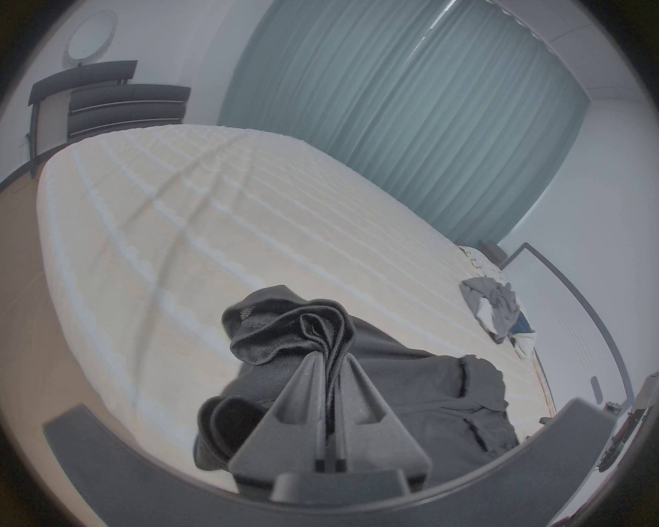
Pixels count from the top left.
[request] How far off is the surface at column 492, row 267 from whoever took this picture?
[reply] 93.4 centimetres from the camera.
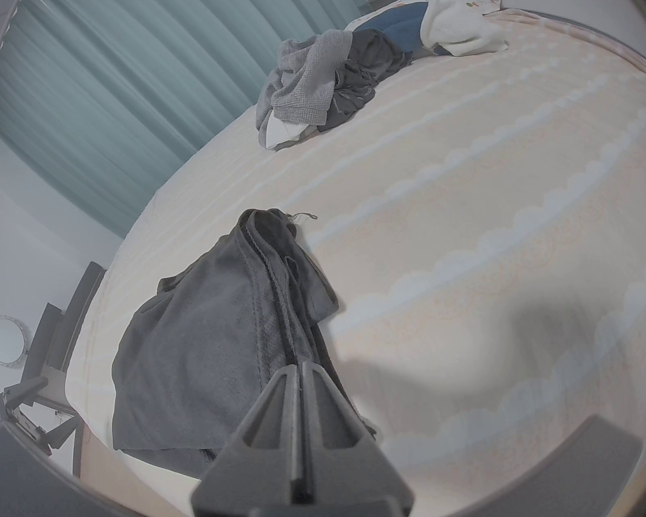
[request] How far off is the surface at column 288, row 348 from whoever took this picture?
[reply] 10.8 centimetres from the camera.
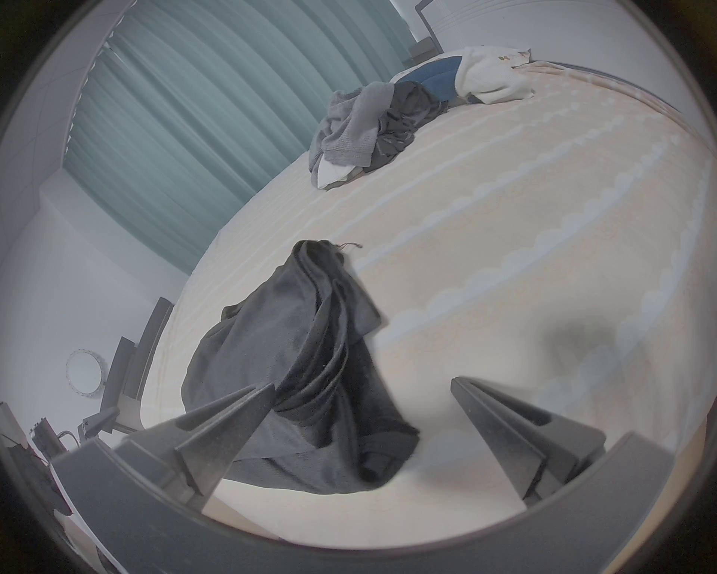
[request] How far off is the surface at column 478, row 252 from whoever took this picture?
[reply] 12.1 centimetres from the camera.
